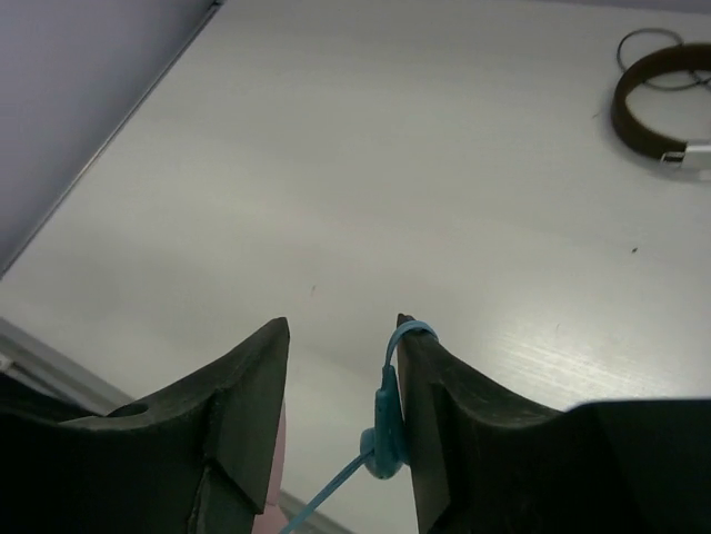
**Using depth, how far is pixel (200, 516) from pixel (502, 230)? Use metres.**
roughly 0.439 metres

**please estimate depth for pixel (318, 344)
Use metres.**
roughly 0.450 metres

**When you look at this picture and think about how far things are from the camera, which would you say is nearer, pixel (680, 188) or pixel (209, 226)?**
pixel (680, 188)

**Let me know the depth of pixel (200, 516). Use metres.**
roughly 0.069 metres

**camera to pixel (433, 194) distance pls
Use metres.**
roughly 0.500 metres

